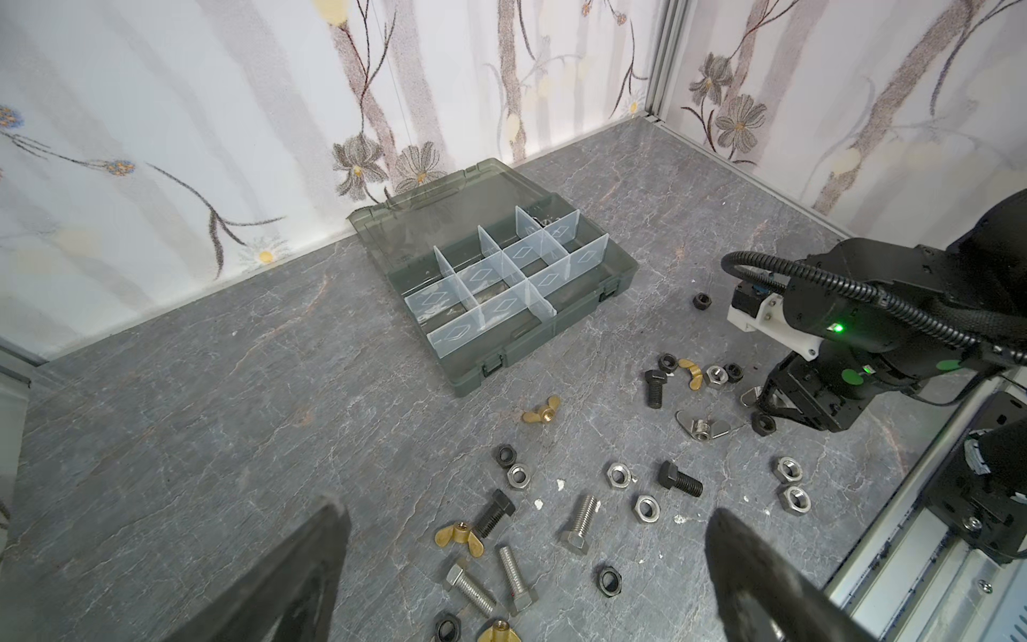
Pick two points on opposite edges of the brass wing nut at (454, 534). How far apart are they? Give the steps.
Real size: about 4.4 cm
Edges: (439, 530), (482, 543)
Size in pixels = sqrt((482 - 439)^2 + (543 - 530)^2) = 45 px
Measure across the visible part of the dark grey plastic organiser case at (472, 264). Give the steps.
Real size: about 30.2 cm
Edges: (406, 305), (570, 204)
Size in pixels = sqrt((570 - 406)^2 + (305 - 204)^2) = 193 px
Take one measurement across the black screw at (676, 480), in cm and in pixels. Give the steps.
Real size: about 4.7 cm
Edges: (660, 469), (699, 496)
Size in pixels = sqrt((699 - 660)^2 + (496 - 469)^2) = 47 px
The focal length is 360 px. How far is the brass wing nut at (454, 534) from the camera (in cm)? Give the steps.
Depth = focal length * real size / size in pixels = 360 * 4.4 / 45 = 35.2 cm
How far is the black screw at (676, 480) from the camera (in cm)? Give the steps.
Depth = focal length * real size / size in pixels = 360 * 4.7 / 47 = 36.0 cm
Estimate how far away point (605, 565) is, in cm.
34.4
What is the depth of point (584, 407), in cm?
43.3
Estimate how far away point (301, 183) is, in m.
0.56
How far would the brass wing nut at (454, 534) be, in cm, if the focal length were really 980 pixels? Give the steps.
Depth = focal length * real size / size in pixels = 980 * 4.4 / 45 = 95.8 cm
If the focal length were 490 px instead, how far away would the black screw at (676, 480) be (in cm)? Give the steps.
Depth = focal length * real size / size in pixels = 490 * 4.7 / 47 = 49.0 cm
